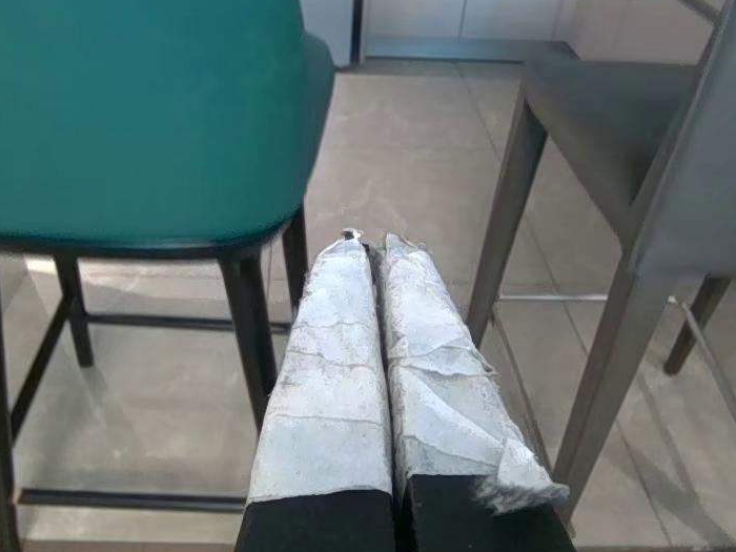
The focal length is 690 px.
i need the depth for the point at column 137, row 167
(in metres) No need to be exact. 0.5
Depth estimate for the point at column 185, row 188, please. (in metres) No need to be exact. 0.5
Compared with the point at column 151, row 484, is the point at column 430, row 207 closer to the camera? No.
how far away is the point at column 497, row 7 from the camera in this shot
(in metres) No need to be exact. 2.3
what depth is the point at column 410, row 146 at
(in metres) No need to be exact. 1.9
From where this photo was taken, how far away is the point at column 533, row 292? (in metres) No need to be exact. 1.4
